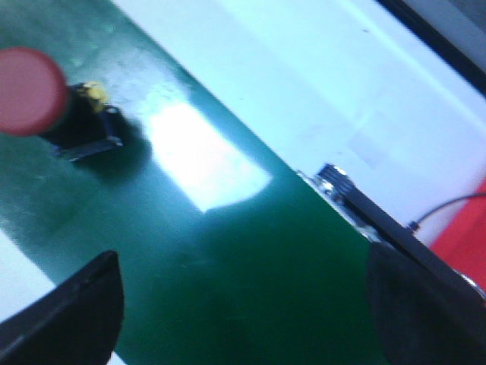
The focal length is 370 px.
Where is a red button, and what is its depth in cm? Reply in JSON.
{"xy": [33, 81], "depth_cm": 14.0}
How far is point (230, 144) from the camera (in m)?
0.23
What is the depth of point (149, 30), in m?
0.30
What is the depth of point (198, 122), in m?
0.23
